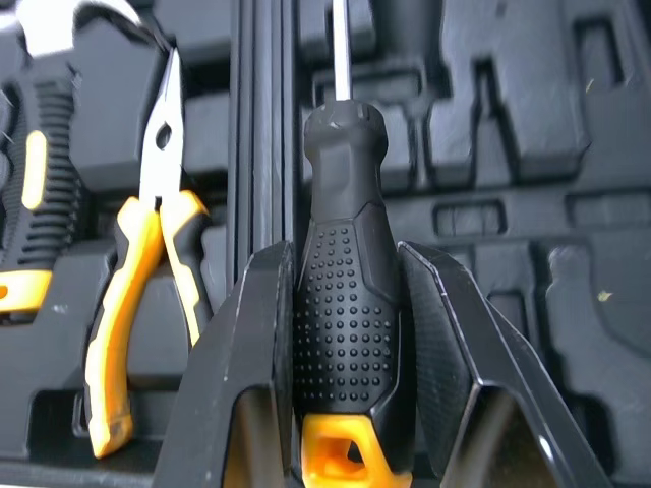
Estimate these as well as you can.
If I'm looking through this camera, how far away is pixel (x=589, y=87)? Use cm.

roughly 13.6 centimetres

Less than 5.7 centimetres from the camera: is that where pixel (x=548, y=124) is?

no

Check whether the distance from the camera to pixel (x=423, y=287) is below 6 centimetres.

no

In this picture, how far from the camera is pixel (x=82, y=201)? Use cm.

roughly 17.7 centimetres

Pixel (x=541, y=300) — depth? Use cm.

roughly 12.5 centimetres

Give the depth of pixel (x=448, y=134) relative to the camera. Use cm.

roughly 13.9 centimetres

